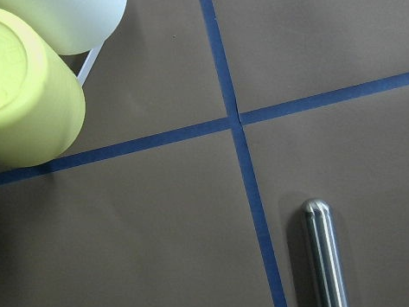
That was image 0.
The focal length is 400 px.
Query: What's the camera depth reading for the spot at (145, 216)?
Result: Depth: 32.2 cm.
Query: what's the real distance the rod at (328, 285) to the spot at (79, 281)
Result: The distance is about 19.4 cm.
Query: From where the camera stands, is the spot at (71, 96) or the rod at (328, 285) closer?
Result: The spot at (71, 96), it seems.
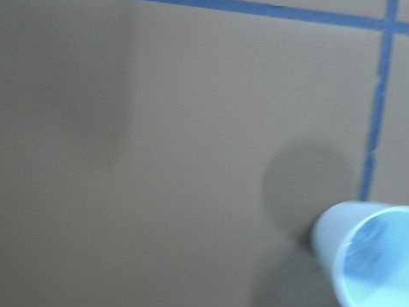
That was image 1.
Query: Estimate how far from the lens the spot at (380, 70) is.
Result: 33.1 cm from the camera.
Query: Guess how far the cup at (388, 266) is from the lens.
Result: Looks like 30.9 cm.
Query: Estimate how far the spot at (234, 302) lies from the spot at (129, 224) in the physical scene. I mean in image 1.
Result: It's about 10.8 cm.
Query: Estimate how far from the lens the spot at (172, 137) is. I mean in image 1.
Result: 32.5 cm from the camera.
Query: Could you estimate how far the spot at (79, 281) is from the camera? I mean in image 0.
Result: The depth is 32.3 cm.
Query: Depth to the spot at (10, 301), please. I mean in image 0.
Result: Its depth is about 32.4 cm.
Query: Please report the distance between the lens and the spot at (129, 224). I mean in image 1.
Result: Somewhere near 32.6 cm.
